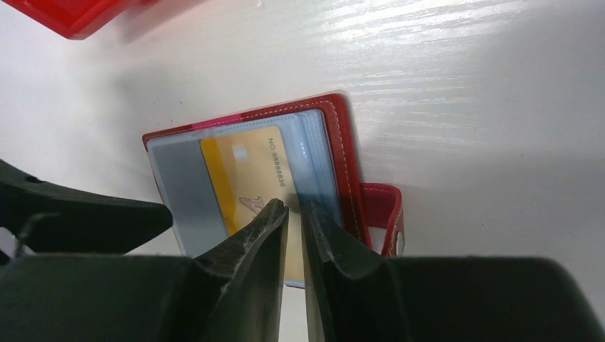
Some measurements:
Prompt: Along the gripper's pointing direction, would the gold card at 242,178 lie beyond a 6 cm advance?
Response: No.

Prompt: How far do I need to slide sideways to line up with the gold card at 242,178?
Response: Left: 2.9 cm.

